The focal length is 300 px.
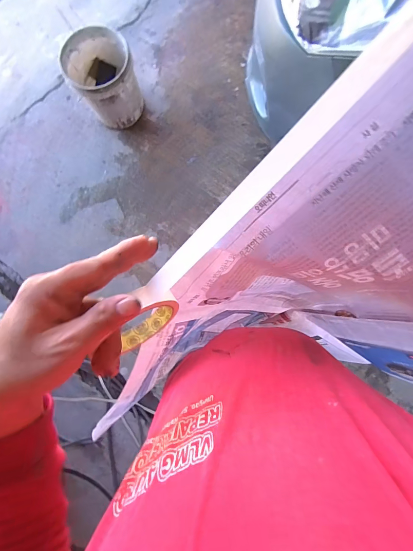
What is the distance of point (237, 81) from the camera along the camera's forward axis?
1540 millimetres

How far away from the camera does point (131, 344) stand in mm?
317

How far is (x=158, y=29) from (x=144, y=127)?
0.550 m

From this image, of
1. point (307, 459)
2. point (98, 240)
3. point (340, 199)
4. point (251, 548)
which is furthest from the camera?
point (98, 240)

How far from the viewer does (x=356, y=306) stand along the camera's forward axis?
1.309 feet

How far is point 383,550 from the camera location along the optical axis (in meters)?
0.164

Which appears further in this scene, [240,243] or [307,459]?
[240,243]

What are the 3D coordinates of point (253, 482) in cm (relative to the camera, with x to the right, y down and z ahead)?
(3.2, 14.1, 20.6)

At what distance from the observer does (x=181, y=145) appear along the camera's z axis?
1533mm

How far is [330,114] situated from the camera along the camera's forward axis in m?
0.200

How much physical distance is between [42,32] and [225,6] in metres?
1.056

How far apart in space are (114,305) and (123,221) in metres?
1.358

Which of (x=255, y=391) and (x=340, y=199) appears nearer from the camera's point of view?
(x=340, y=199)

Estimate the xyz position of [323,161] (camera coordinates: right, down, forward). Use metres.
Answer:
(0.091, -0.089, 0.236)

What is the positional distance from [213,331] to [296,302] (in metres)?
0.143

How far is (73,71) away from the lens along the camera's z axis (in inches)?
54.67

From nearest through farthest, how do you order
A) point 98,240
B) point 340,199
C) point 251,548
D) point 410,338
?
point 251,548
point 340,199
point 410,338
point 98,240

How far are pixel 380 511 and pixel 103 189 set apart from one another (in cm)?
157.8

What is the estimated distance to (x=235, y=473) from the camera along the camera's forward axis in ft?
0.705

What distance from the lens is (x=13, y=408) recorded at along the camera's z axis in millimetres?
231

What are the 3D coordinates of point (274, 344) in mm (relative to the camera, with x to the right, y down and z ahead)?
(86, 88, 386)

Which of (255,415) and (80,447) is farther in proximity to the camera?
(80,447)

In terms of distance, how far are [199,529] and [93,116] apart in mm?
1809
